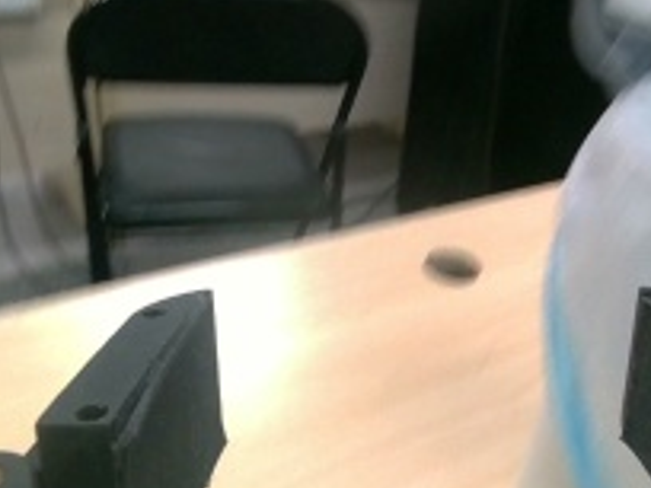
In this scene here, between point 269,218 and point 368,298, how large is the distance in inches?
27.31

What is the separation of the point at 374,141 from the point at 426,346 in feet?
5.511

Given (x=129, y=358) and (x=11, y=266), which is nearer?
(x=129, y=358)

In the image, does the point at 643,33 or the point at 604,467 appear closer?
the point at 604,467

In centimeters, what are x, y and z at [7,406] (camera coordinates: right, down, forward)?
(-19.1, 9.8, 41.9)

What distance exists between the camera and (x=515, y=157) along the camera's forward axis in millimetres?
1646

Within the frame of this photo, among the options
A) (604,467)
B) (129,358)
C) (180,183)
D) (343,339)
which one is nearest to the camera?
(129,358)

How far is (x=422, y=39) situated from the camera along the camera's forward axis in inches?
65.92

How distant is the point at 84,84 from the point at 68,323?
2.218 ft

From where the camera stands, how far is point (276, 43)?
106.5 centimetres

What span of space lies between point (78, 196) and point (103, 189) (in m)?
0.581

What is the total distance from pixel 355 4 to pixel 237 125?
60.6cm

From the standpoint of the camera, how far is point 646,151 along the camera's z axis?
19.4 centimetres

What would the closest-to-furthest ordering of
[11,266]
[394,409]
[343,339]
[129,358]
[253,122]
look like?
[129,358]
[394,409]
[343,339]
[253,122]
[11,266]

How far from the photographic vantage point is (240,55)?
3.482 ft

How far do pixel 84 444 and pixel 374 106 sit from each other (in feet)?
6.645

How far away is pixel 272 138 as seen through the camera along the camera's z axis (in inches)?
55.15

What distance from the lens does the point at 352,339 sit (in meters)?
0.499

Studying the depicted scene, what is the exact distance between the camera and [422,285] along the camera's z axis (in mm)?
565

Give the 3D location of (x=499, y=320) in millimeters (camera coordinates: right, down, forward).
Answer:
(136, 60, 533)

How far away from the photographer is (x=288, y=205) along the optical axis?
1.228 m

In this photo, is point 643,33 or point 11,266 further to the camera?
point 11,266

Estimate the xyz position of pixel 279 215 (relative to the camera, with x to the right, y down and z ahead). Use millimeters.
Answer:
(-80, -48, 1227)
